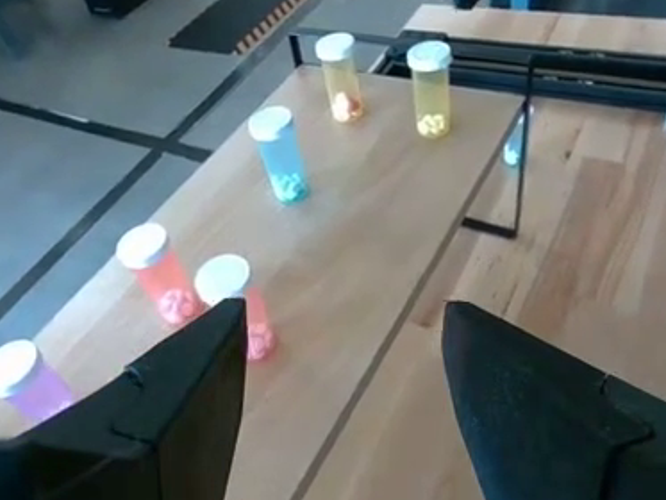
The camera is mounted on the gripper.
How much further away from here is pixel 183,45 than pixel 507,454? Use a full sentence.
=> The camera's distance to pixel 183,45 is greater than its distance to pixel 507,454 by 108.9 inches.
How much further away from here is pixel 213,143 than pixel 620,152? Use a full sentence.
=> The camera's distance to pixel 213,143 is greater than its distance to pixel 620,152 by 64.0 inches.
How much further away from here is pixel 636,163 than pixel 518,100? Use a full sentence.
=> The camera's distance to pixel 636,163 is greater than its distance to pixel 518,100 by 5.5 inches.
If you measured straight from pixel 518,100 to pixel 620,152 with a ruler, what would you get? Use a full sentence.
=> Measured in 3D, the distance from pixel 518,100 to pixel 620,152 is 8.4 inches.
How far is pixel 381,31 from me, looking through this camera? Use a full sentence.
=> Looking through the camera, pixel 381,31 is about 100.6 inches away.
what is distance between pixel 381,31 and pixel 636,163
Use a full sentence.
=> The straight-line distance between pixel 381,31 and pixel 636,163 is 86.2 inches.
